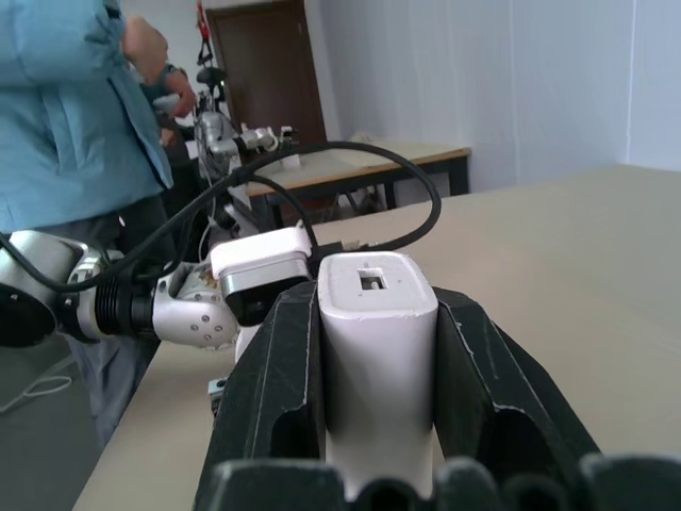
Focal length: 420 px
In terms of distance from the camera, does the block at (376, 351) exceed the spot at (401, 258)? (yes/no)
No
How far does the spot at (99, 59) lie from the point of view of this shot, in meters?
Roughly 0.763 meters.
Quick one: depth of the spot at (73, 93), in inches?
The camera is 31.8 inches from the spot at (73, 93).
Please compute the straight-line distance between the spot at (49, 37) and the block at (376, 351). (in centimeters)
Roughly 89.1 centimeters.
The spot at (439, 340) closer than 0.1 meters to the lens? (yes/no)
Yes
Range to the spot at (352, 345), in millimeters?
Looks like 75 millimeters.
